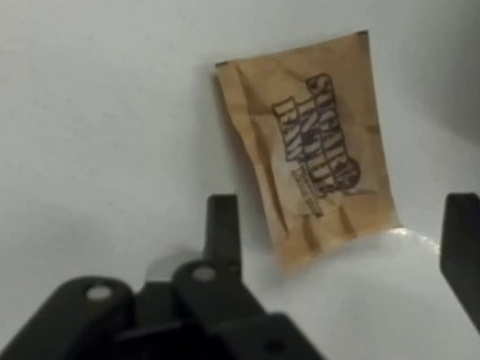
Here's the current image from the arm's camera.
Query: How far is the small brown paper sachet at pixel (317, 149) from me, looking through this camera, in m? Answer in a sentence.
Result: Seen from the camera, the small brown paper sachet at pixel (317, 149) lies at a depth of 0.200 m.
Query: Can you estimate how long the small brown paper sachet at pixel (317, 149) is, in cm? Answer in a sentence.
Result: The object referred to as the small brown paper sachet at pixel (317, 149) is roughly 6.2 cm long.
